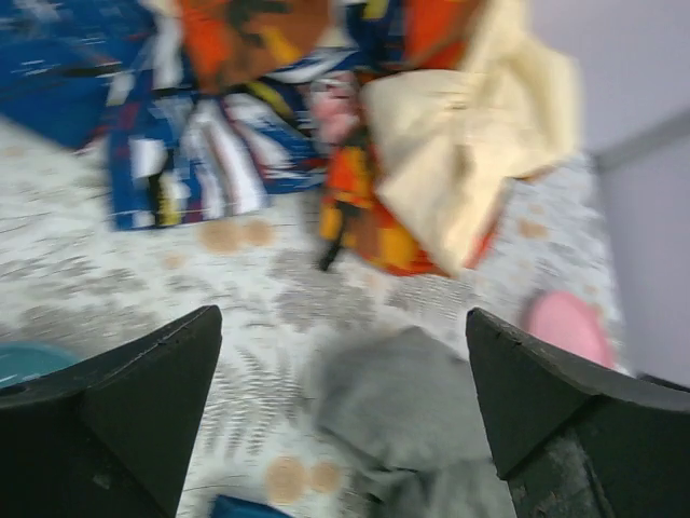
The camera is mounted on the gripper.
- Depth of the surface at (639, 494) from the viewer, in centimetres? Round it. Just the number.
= 6
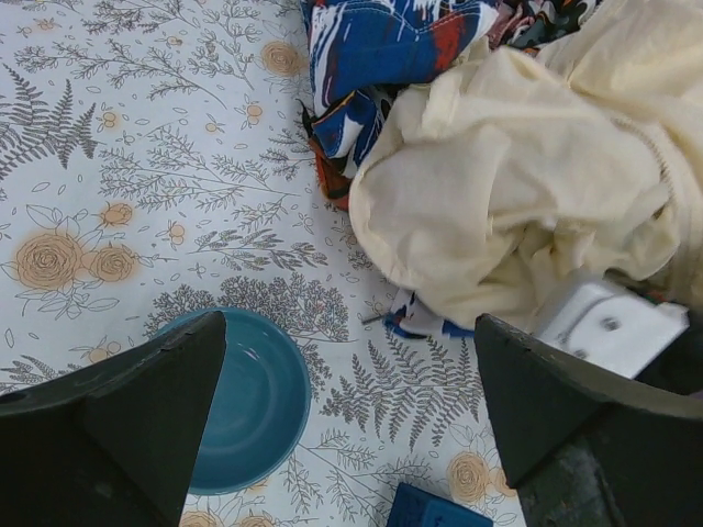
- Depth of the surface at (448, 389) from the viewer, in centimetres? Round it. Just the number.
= 37
